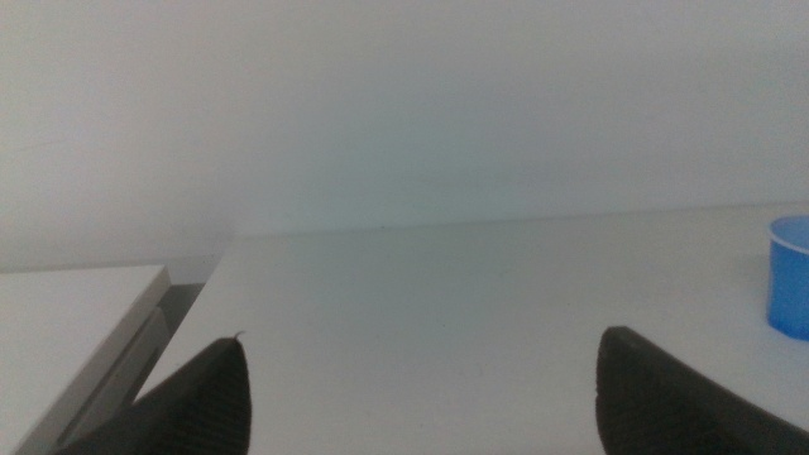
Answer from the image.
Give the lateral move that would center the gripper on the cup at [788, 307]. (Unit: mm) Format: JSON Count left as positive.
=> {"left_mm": -275}
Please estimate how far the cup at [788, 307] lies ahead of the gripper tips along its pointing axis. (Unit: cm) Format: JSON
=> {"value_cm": 26.2}
